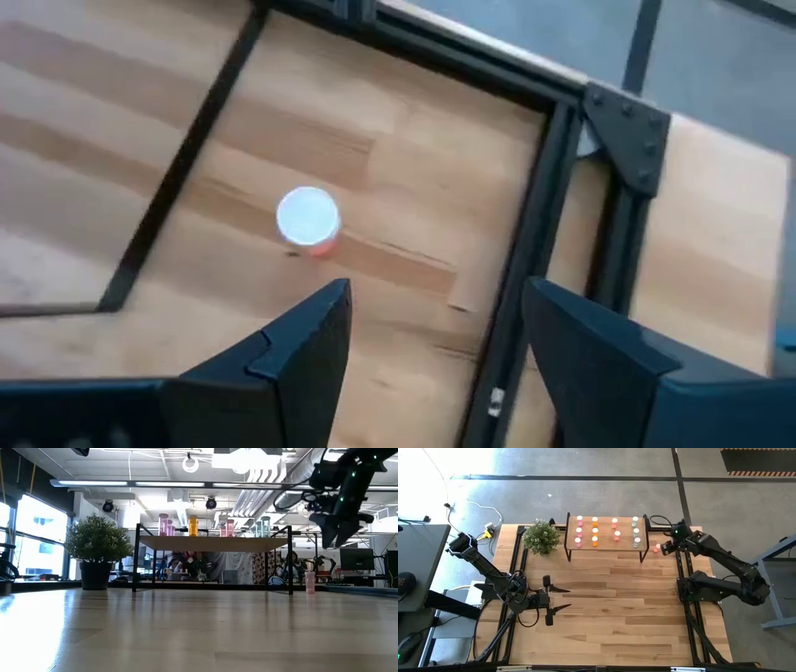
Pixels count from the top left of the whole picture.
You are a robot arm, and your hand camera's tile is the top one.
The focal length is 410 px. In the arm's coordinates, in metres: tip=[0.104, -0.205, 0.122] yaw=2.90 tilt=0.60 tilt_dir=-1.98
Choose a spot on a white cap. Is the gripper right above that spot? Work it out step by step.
White cap: pixel (307, 217)
Where the gripper would land: (398, 308)
Error right in the picture: about -0.046 m
Error up in the picture: about 0.038 m
Picture right, in the arm's axes = (cos(yaw), sin(yaw)) = (cos(2.90), sin(2.90)) = (-0.971, 0.239)
Picture up, in the arm's axes = (-sin(yaw), cos(yaw)) = (-0.239, -0.971)
Move = error right * picture right + error up * picture up = -0.046 * (-0.971, 0.239) + 0.038 * (-0.239, -0.971) = (0.036, -0.048) m
Goal = tip + move = (0.104, -0.205) + (0.036, -0.048) = (0.140, -0.253) m
Distance to move = sqrt(0.036^2 + (-0.048)^2) = 0.060 m
Lined up (within 0.02 m)? 0.060 >= 0.02, so no
